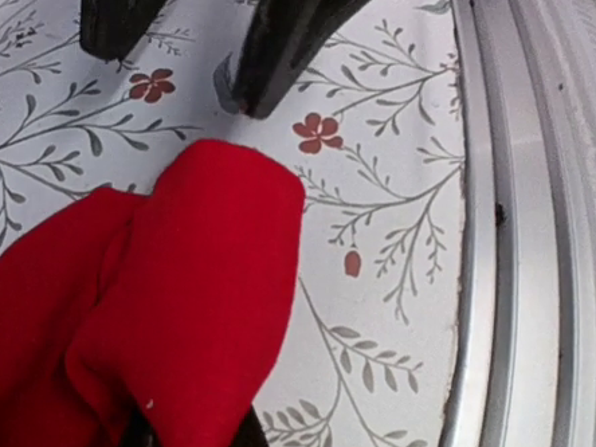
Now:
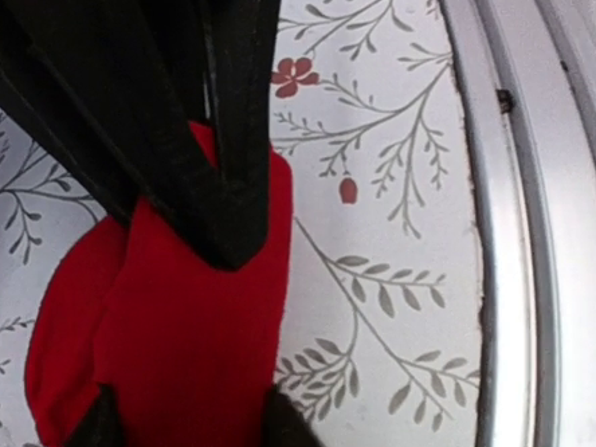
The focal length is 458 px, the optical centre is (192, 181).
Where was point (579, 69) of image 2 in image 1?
[565, 204]
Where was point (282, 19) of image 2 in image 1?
[317, 72]
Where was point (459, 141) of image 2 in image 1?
[456, 243]
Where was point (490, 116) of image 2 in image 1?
[486, 226]
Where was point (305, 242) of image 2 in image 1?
[305, 303]
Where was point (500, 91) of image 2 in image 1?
[497, 205]
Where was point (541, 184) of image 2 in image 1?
[515, 300]
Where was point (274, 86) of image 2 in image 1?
[299, 138]
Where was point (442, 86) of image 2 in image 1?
[451, 187]
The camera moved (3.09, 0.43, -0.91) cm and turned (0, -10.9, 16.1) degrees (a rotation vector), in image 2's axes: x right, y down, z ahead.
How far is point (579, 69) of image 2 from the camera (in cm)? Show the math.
Match in image 1: (565, 204)
Lens distortion: too large to triangulate
Depth ≈ 11.8 cm
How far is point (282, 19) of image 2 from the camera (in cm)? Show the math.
Match in image 1: (317, 72)
Lens distortion: too large to triangulate
Depth ≈ 17.0 cm
